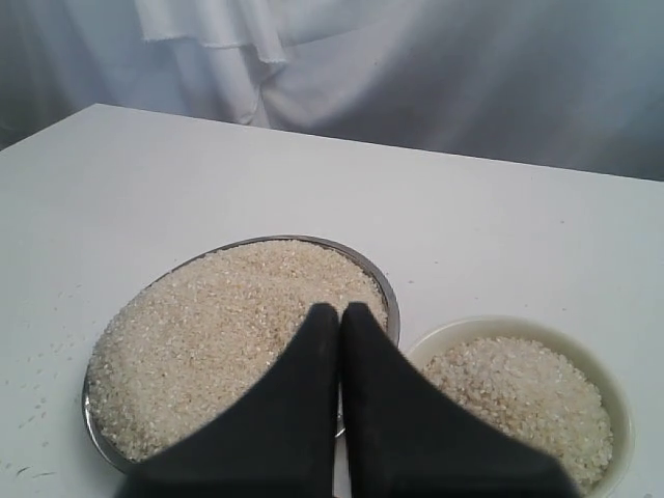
lens-to-pixel (267, 55) distance (centimeters): 96.4
farther item, pixel (440, 19) vs pixel (248, 417): pixel (440, 19)
lens-to-pixel (505, 23) distance (centimeters): 72.2
pixel (188, 224) depth (centimeters): 59.3
pixel (131, 219) depth (centimeters): 62.6
pixel (158, 88) depth (from camera) (centimeters): 112.6
